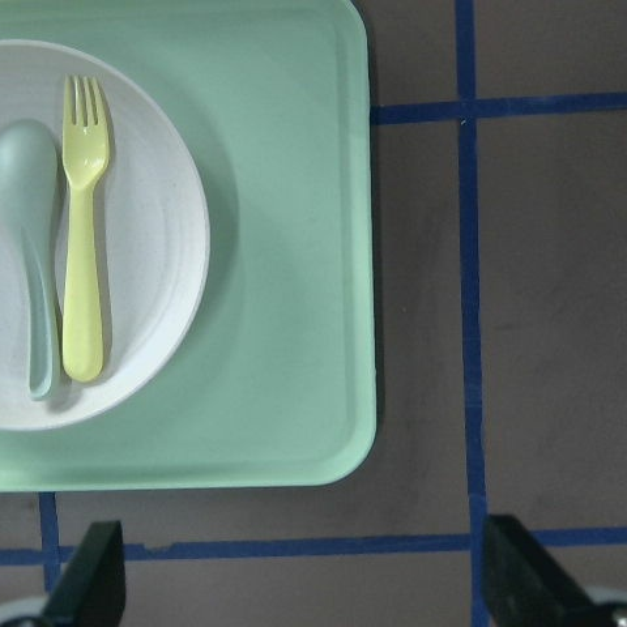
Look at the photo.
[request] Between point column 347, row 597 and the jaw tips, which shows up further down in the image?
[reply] point column 347, row 597
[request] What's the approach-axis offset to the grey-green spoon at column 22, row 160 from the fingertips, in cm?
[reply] around 17.1 cm
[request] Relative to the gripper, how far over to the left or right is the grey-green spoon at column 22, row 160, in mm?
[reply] left: 135 mm
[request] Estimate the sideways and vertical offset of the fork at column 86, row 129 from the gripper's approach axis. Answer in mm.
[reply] left: 103 mm, then up: 139 mm
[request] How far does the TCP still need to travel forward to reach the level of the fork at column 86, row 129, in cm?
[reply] around 18.0 cm
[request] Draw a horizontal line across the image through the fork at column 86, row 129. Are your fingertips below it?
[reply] yes
